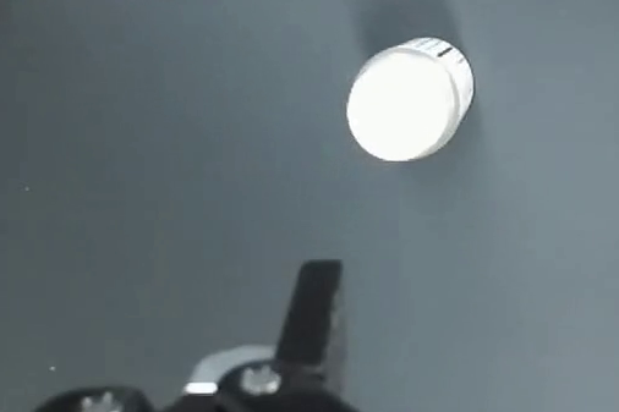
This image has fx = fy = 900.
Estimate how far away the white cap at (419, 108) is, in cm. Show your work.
Real size ~ 4.7 cm
Endpoints: (370, 60), (449, 138)
Apparent size = sqrt((449 - 370)**2 + (138 - 60)**2) = 111 px
Distance from the camera = focal length * real size / apparent size = 900 * 4.7 / 111 = 38.1 cm
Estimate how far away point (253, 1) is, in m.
0.48
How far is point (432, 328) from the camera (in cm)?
51.4
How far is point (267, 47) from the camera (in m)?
0.49
